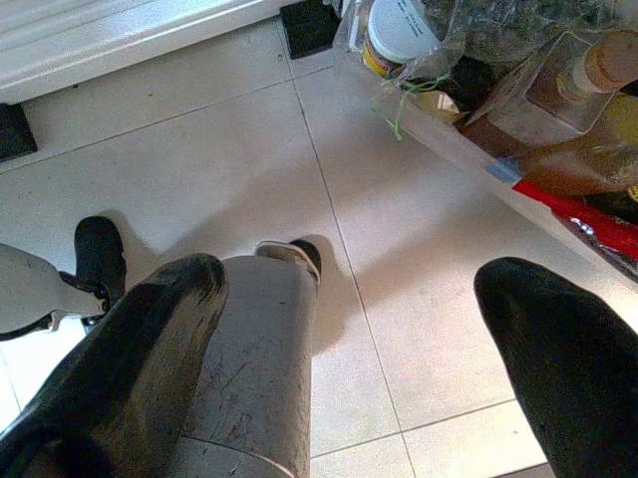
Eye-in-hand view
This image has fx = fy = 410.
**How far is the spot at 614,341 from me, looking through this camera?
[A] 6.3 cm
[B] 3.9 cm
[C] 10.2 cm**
[A] 6.3 cm

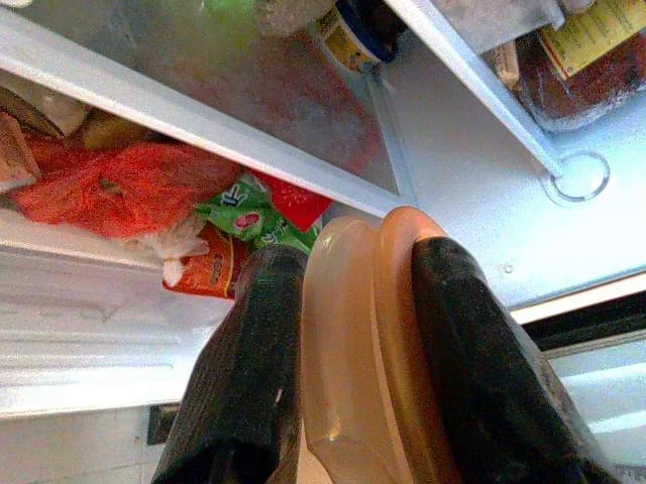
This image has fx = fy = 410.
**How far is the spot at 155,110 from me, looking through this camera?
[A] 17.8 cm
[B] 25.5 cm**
[B] 25.5 cm

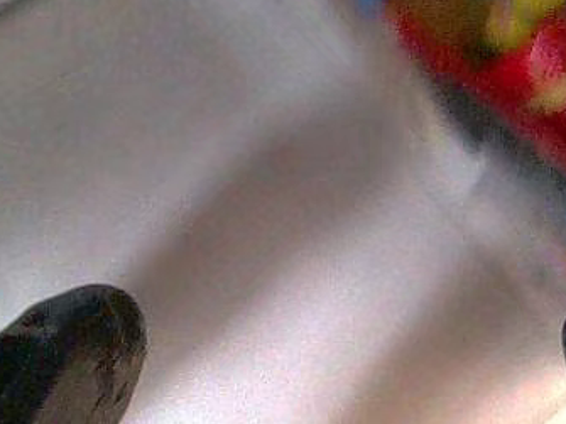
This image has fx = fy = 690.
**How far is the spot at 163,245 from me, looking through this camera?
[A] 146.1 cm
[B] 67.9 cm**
[B] 67.9 cm

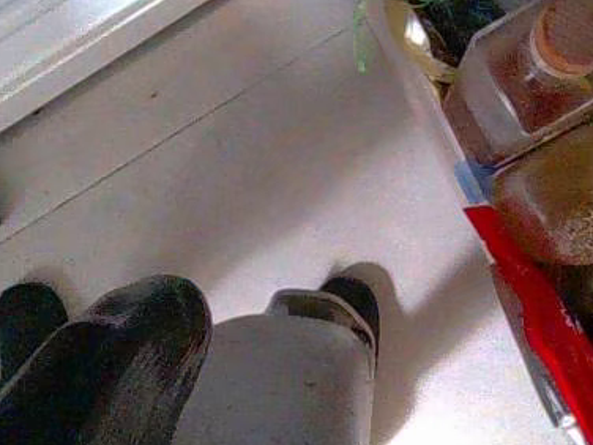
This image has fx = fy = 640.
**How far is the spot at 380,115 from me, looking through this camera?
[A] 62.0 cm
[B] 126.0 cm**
[A] 62.0 cm

